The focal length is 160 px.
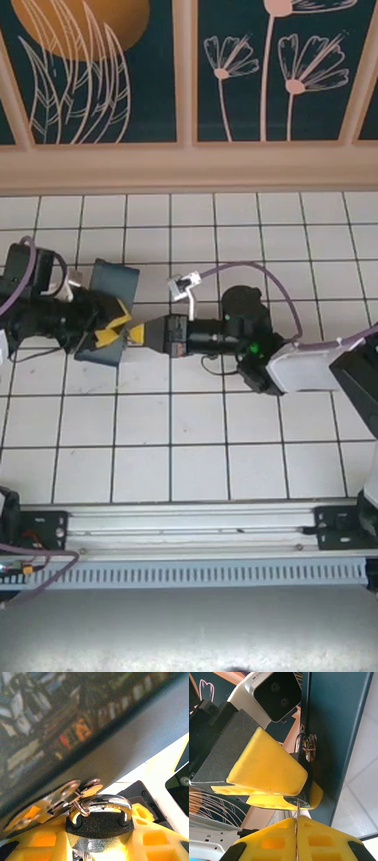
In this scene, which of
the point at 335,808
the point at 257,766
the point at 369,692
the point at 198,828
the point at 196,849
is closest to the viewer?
the point at 369,692

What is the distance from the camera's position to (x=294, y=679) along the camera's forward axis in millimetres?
142

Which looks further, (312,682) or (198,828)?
(198,828)

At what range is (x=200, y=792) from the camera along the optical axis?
664 mm

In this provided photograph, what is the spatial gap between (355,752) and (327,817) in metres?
0.057

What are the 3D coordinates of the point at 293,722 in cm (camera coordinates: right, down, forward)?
(3.8, -16.3, 57.8)

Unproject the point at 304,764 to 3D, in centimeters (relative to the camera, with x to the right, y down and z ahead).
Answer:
(1.3, -0.1, 9.6)

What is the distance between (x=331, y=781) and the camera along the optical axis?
0.099 metres

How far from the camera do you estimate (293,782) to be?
0.083 m

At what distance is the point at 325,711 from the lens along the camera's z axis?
92 mm

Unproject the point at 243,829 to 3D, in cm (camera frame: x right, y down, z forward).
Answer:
(-10.0, 15.7, 39.1)

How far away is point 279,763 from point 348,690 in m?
0.047

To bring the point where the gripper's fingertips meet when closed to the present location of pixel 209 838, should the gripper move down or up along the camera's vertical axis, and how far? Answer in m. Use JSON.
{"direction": "down", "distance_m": 0.124}

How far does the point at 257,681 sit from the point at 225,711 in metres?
0.040

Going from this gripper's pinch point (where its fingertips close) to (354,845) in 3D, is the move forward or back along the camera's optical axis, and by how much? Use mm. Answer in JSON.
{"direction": "back", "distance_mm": 34}

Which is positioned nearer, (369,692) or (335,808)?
(369,692)

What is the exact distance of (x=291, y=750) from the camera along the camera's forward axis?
0.608 m

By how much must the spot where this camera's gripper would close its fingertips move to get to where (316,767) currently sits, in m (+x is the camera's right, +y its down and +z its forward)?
(0.018, -0.035, 0.026)

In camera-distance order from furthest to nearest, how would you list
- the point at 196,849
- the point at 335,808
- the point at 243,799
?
the point at 196,849, the point at 243,799, the point at 335,808

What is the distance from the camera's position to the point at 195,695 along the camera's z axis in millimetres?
172

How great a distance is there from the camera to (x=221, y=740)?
10.2 centimetres

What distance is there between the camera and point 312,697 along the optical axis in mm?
104

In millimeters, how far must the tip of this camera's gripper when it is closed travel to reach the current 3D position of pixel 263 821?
690

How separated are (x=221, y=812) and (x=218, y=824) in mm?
56

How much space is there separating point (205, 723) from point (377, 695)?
111 mm

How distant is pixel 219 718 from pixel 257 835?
3.52 inches
